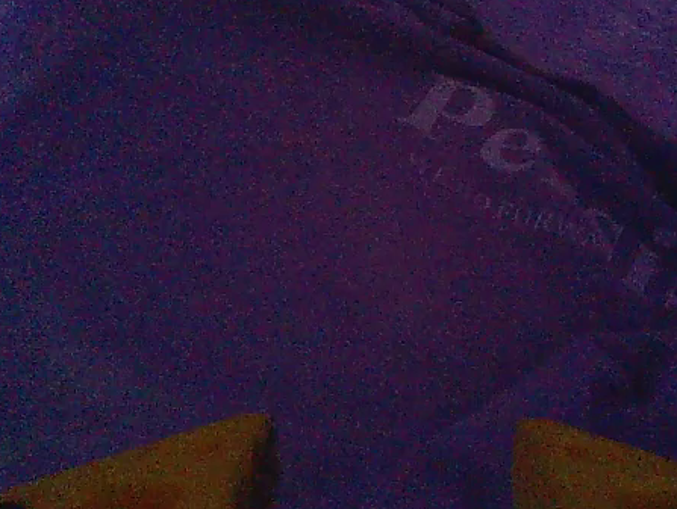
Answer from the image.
**Question:** Tell me how far into the scene the spot at pixel (576, 440) sits, measured from the camera. [centimetres] A rough figure will do.
**Answer:** Approximately 8 cm.

**Question:** Which is at less depth: the spot at pixel (227, 408) or the spot at pixel (583, 455)?
**Answer:** The spot at pixel (583, 455).

**Question:** How far does the camera sit from the spot at pixel (589, 503) (centimetres)? A rough figure will do.
**Answer:** Approximately 6 cm.

**Question:** Check whether the distance from the camera to the spot at pixel (639, 476) exceeds 10 cm. True or false?
**Answer:** False.

**Question:** Along the viewing direction, how far away is the spot at pixel (655, 482) (centimetres)? A rough figure will do.
**Answer:** Approximately 7 cm.

**Question:** How far is the spot at pixel (615, 488) from where the picture was taken (centimetres)? A rough figure will do.
**Answer:** Approximately 7 cm.

